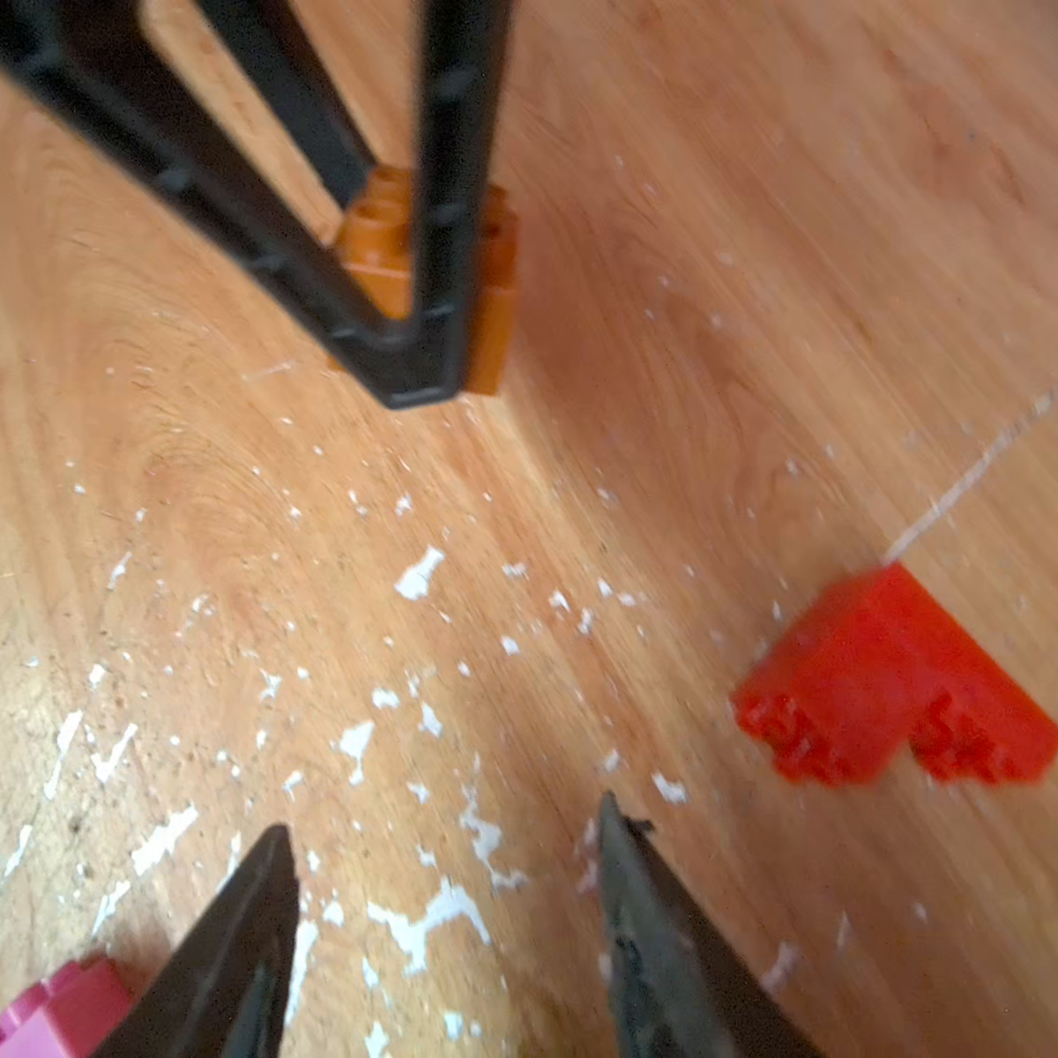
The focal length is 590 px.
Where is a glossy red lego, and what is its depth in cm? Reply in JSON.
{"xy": [875, 677], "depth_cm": 17.3}
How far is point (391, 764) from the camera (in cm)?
18.4
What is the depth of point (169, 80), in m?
0.072
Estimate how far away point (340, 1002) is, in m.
0.163
